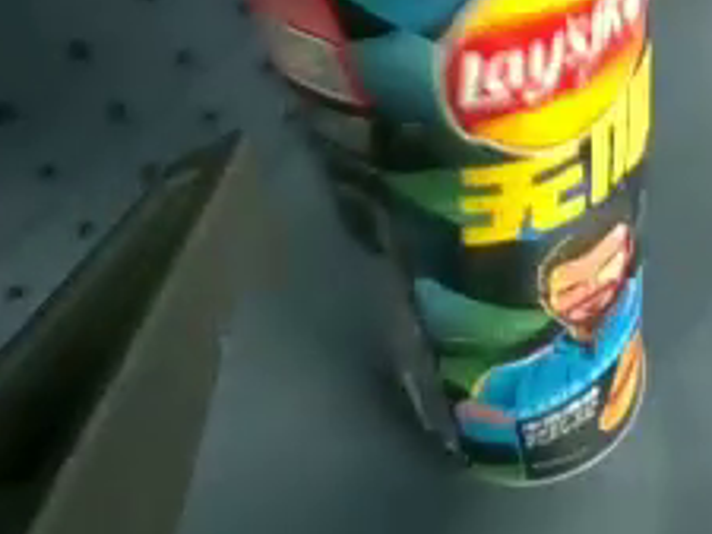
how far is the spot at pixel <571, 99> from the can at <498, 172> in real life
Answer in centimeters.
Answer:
1.8 centimeters
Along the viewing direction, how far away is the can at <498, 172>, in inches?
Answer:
6.8 inches
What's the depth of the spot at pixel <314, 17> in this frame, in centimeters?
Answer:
15.4 centimeters
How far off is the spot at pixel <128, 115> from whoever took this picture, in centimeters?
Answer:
31.3 centimeters
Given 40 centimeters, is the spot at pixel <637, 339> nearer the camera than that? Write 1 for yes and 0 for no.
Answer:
1
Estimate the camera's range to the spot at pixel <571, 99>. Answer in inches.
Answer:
6.4 inches
